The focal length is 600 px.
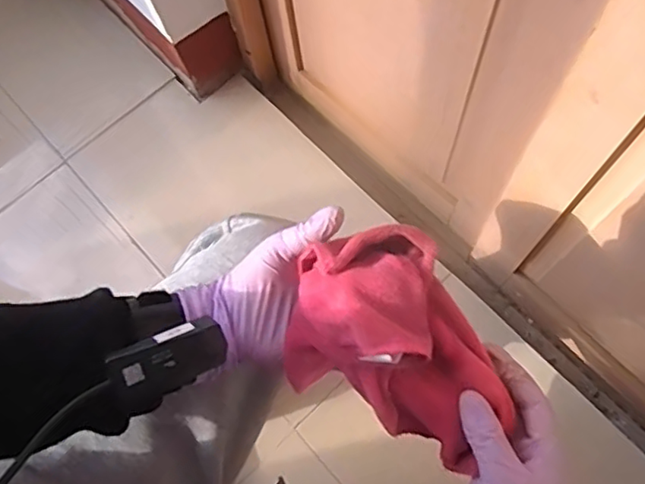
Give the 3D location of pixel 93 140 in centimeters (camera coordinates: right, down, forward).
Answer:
(-41.1, -18.5, 108.0)

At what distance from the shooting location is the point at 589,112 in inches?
19.66

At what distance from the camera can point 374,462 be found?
85.2 centimetres

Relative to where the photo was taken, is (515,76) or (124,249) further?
(124,249)

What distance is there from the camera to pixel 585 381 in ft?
3.02

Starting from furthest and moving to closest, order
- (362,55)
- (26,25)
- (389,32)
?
(26,25)
(362,55)
(389,32)

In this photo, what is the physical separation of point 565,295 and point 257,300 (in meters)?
0.55

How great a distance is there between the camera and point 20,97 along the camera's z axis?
1370 mm

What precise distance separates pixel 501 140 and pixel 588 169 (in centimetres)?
15.6

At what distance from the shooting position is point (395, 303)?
372 mm

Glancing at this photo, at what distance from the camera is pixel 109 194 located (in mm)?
1051

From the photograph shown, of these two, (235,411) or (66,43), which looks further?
(66,43)

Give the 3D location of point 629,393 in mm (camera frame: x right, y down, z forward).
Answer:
(434, 211, 849)

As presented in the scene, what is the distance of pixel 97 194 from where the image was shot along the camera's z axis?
105.2 centimetres

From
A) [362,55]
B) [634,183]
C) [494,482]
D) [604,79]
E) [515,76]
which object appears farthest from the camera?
[362,55]

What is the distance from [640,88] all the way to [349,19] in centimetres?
45.3

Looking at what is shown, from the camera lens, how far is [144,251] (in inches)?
39.67

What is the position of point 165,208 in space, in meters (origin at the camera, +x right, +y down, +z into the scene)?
(-0.264, -0.060, 1.021)

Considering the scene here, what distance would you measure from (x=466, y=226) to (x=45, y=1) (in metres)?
1.00

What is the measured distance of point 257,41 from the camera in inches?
39.13

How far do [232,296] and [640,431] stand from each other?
2.498 ft

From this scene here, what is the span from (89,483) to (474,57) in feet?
1.68

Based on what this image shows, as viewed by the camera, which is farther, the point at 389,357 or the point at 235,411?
the point at 235,411
